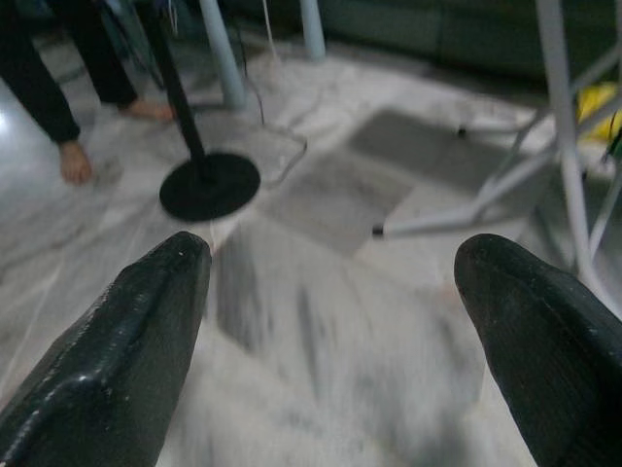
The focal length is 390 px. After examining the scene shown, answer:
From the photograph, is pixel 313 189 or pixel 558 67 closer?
pixel 558 67

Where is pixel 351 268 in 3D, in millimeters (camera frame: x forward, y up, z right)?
(892, -88, 92)

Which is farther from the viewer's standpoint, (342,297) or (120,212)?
(120,212)

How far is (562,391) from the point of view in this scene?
0.065 meters

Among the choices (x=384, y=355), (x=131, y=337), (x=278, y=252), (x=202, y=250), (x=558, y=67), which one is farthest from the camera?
(x=278, y=252)

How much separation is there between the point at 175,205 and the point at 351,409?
0.680 m

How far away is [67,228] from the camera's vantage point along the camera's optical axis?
106.5 cm

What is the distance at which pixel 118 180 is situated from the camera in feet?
3.872

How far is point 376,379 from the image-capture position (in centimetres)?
72.9

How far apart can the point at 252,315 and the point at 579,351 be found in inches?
32.16

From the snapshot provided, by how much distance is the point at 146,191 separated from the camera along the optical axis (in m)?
1.131

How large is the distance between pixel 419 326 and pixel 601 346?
0.773m

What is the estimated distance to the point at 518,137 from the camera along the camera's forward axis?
923 millimetres

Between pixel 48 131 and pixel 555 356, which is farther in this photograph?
pixel 48 131

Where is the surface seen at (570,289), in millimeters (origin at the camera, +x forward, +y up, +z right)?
(68, -11, 45)

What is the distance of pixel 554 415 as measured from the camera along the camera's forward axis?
68mm

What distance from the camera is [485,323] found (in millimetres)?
89

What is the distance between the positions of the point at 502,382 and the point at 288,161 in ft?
3.633

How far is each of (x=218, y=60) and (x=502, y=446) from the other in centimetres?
124.7

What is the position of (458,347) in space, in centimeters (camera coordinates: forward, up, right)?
(75.5, -22.8, 28.4)

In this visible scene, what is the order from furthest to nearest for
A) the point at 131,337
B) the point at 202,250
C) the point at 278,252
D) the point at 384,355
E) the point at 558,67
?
the point at 278,252 > the point at 384,355 > the point at 558,67 > the point at 202,250 > the point at 131,337

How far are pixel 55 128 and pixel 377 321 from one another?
3.573ft

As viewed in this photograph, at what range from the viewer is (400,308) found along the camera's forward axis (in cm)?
81.8
